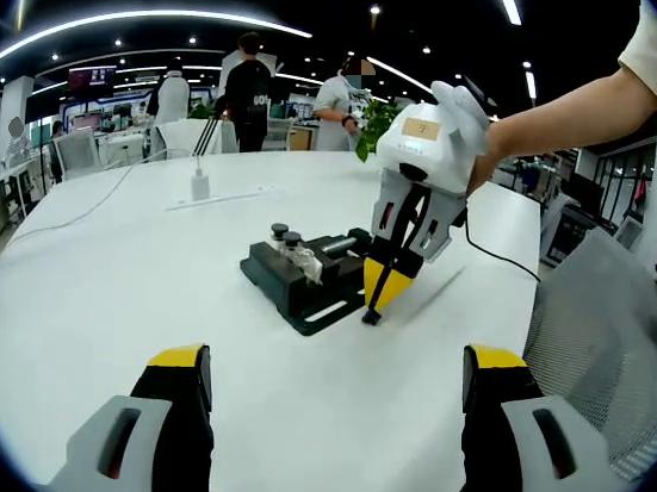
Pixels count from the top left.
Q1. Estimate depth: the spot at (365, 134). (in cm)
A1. 79.7 centimetres.

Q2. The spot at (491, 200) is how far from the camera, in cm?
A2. 92.5 centimetres.

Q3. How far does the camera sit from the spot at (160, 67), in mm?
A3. 3298 millimetres.

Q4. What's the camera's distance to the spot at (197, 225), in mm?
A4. 392 millimetres.

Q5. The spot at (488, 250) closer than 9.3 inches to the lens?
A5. No.

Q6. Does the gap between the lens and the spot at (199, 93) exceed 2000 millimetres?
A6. Yes.

